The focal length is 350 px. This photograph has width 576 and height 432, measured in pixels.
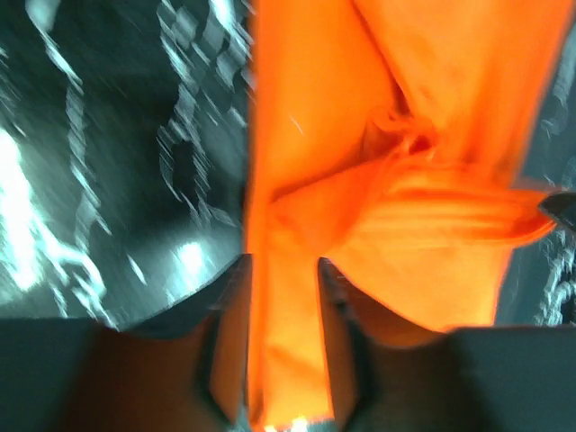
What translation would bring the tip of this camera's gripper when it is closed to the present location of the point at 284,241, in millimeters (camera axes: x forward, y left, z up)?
(35, 0, 8)

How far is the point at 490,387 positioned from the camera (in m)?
0.030

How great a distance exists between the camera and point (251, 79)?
16.2 cm

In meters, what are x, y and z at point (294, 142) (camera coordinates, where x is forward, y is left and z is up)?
(0.168, -0.003, 0.037)

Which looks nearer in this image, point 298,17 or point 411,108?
point 298,17

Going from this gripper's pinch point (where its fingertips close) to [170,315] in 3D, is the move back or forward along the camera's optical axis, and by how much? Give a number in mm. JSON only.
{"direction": "back", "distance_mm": 68}

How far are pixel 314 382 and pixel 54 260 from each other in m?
0.156

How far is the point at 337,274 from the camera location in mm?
117

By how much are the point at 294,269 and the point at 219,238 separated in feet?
0.144

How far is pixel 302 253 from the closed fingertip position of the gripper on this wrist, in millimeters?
41

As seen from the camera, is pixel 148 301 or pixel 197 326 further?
pixel 148 301

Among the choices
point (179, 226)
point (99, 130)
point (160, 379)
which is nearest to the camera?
point (160, 379)

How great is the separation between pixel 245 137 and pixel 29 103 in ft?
0.283

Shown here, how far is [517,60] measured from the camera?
0.204 meters

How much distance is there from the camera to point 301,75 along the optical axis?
0.521ft

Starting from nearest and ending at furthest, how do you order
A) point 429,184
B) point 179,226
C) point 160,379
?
point 160,379
point 179,226
point 429,184

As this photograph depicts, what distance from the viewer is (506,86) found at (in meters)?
0.206

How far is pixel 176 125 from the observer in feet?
0.510

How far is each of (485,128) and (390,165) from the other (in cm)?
8.0

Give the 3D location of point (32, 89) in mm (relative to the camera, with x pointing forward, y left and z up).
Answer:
(131, 97, 49)

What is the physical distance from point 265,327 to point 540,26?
9.35 inches

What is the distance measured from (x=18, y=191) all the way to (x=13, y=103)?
0.034 meters

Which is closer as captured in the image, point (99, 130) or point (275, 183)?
point (99, 130)

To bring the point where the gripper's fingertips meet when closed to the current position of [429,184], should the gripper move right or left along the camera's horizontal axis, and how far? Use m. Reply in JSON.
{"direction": "right", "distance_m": 0.081}

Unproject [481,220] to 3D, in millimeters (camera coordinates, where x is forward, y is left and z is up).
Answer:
(215, -118, 0)

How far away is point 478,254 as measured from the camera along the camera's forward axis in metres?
0.235

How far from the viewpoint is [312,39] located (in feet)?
0.511
